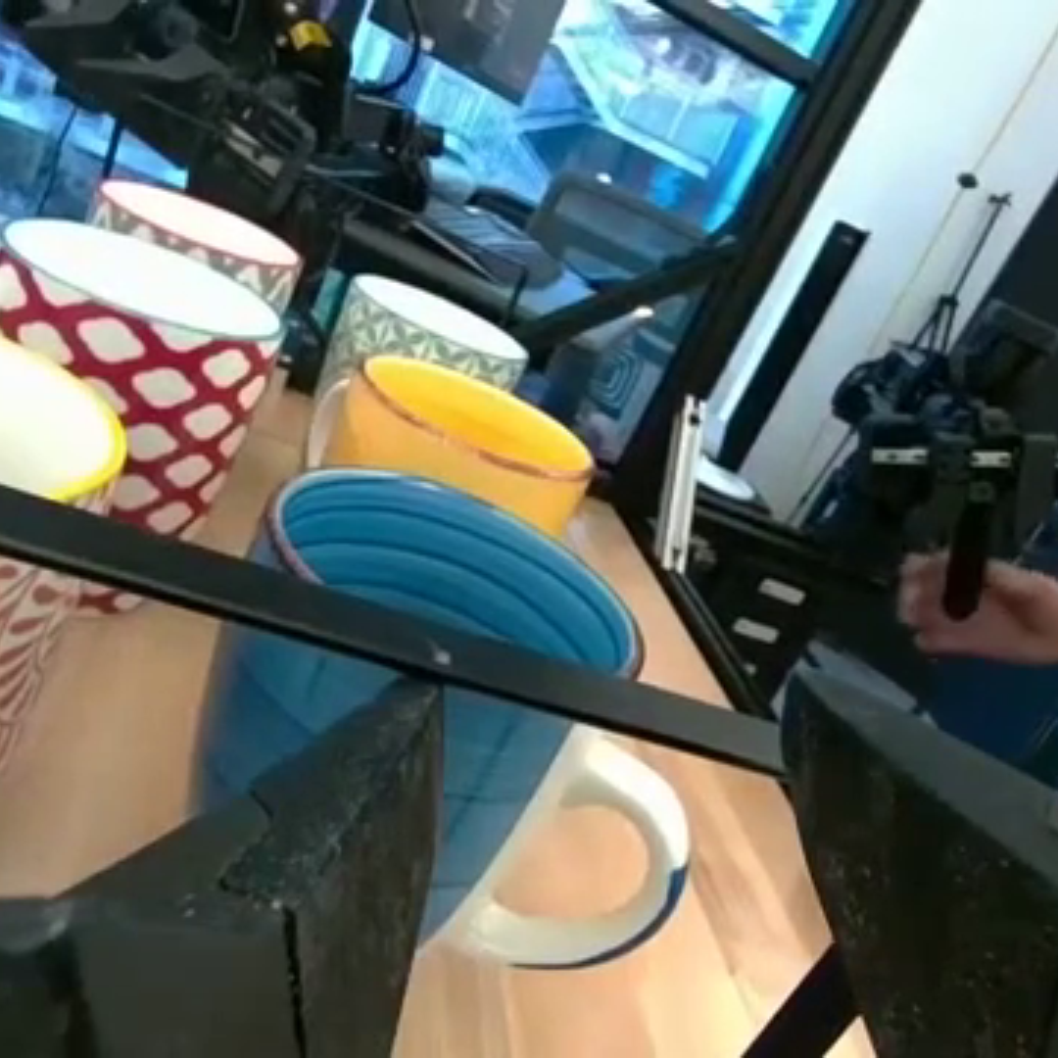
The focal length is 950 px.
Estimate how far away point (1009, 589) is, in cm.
69.0
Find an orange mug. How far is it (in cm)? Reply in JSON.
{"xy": [439, 451], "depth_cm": 28.4}
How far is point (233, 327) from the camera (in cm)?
30.0
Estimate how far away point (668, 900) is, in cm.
20.6
